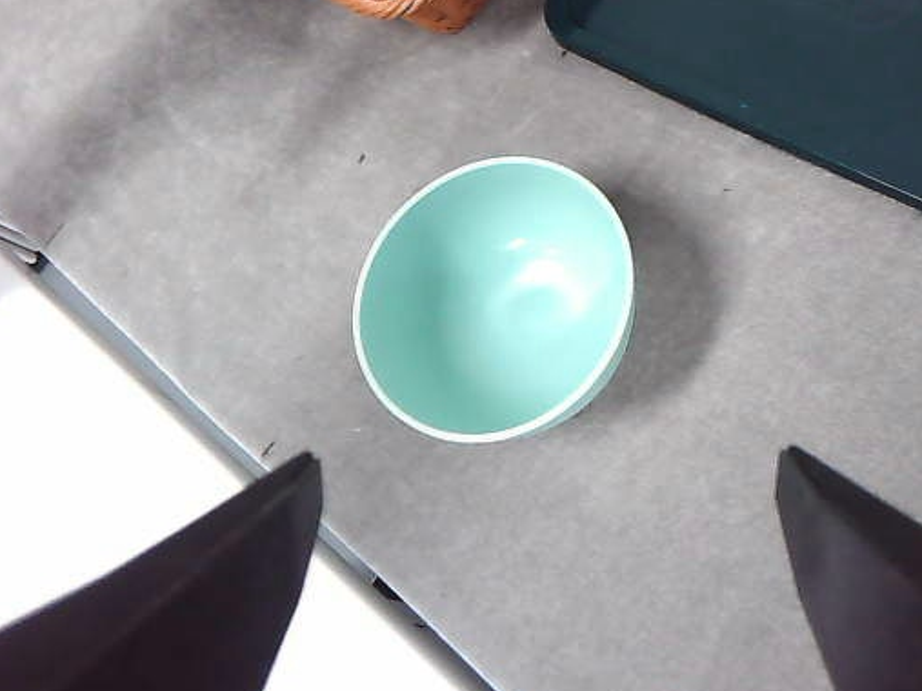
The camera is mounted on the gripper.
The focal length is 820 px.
Would the gripper have to move left or right to meet the teal bowl at 491,304? Answer: Left
How far should I advance the hand so its fingertips are level with the teal bowl at 491,304, in centimetres? Answer: About 24.3 centimeters
